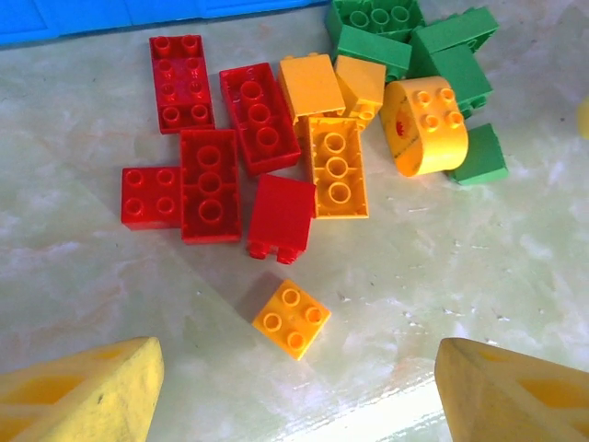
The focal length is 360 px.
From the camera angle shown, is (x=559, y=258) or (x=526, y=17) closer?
(x=559, y=258)

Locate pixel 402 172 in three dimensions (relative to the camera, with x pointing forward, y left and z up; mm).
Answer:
(241, -72, 32)

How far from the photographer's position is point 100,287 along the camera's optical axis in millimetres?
200

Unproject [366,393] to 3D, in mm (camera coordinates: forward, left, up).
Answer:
(209, -42, -100)

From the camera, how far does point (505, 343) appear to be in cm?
23.0

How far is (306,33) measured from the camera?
262mm

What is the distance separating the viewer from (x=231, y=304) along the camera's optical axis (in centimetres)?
20.9

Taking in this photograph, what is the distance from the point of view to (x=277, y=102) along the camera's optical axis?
220 millimetres

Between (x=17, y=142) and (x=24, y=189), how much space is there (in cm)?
3.0

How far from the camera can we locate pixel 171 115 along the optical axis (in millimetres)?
209

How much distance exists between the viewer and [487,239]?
0.246 meters

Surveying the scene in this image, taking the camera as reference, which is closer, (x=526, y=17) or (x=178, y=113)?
(x=178, y=113)

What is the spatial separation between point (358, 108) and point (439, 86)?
52 millimetres

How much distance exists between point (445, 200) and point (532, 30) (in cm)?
18.0

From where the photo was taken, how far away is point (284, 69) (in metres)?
0.215

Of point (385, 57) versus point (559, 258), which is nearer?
point (385, 57)

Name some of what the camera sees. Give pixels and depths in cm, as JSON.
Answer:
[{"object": "small orange four-stud lego", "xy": [292, 319], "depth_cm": 19.4}]

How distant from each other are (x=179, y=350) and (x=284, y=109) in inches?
5.97
